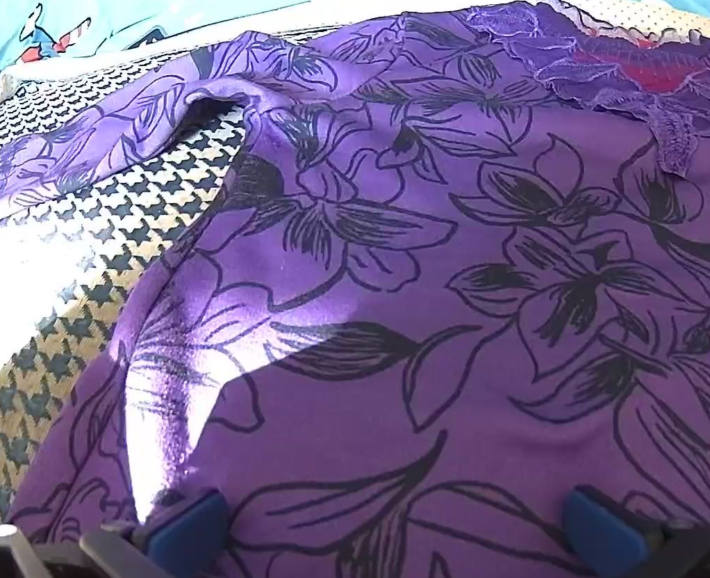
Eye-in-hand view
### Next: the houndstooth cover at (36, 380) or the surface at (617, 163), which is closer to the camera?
the houndstooth cover at (36, 380)

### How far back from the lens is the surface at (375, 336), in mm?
189mm

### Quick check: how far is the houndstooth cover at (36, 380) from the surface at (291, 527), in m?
0.146m

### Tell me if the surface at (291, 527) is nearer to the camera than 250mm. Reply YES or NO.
YES

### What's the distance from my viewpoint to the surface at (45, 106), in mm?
460mm

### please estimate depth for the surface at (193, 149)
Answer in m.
0.325m

